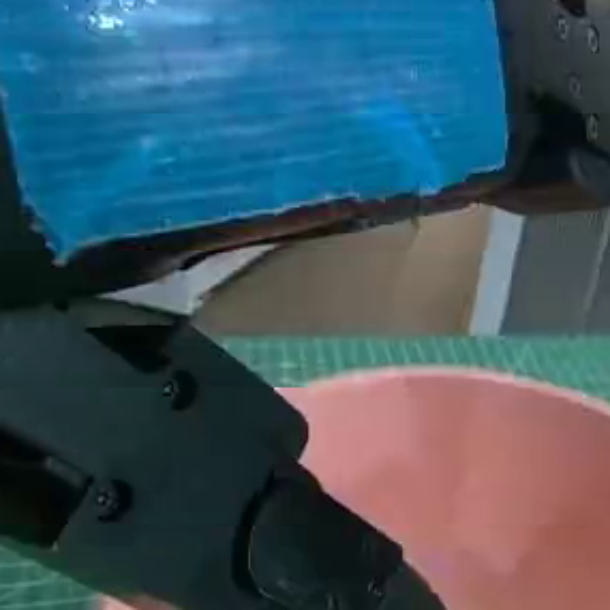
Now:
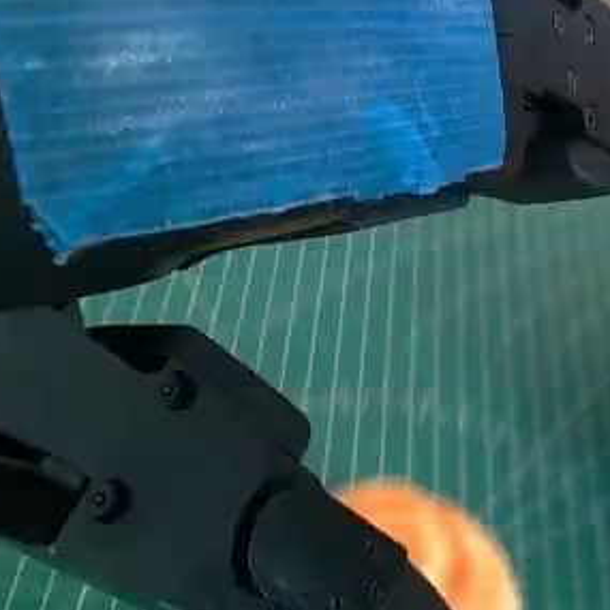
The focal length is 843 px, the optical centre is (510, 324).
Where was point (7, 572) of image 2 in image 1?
out of view
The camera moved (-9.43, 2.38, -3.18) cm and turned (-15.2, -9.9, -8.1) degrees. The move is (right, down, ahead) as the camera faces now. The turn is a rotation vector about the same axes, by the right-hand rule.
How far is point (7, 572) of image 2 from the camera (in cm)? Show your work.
Same point in image 1: out of view, so can't triangulate
Depth by eye ≈ 24.4 cm
